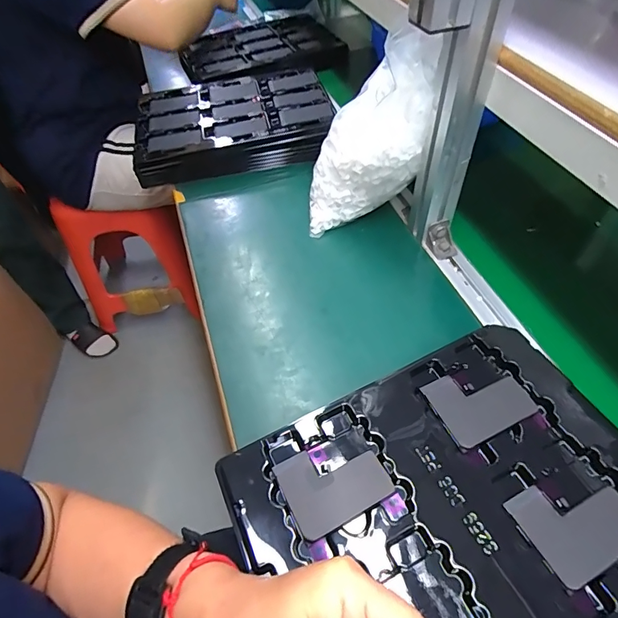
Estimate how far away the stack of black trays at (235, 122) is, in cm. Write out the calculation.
Edges: (135, 141), (335, 110)
Actual size ≈ 34.9 cm
Size in pixels = sqrt((335 - 135)^2 + (141 - 110)^2) = 202 px
Focal length ≈ 410 px
Depth = focal length * actual size / size in pixels = 410 * 34.9 / 202 = 70.8 cm
